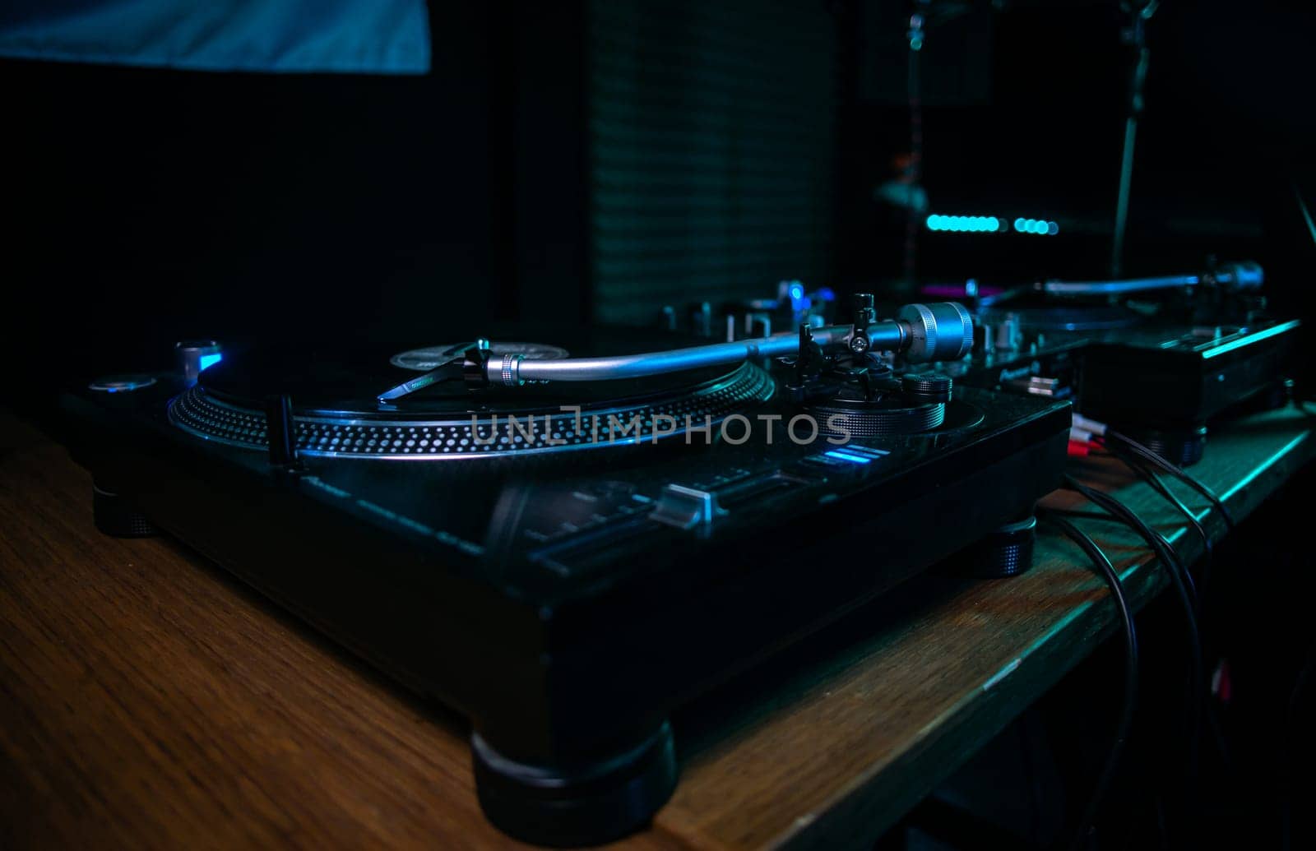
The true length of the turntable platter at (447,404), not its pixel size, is thirty-three centimetres.
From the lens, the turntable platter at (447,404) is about sixty-four centimetres away.
